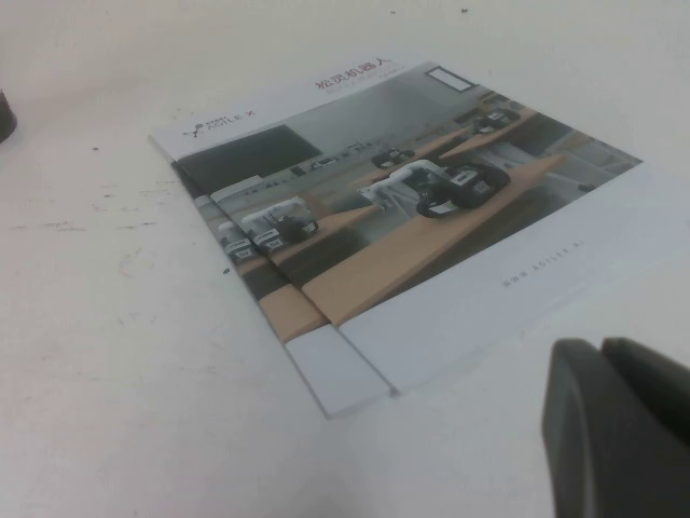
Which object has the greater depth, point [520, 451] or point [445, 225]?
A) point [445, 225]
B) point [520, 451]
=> A)
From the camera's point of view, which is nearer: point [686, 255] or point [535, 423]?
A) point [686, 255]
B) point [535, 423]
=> B)
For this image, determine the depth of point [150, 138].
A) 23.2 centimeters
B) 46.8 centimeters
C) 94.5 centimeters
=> B)
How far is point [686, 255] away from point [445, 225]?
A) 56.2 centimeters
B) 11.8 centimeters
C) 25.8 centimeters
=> B)
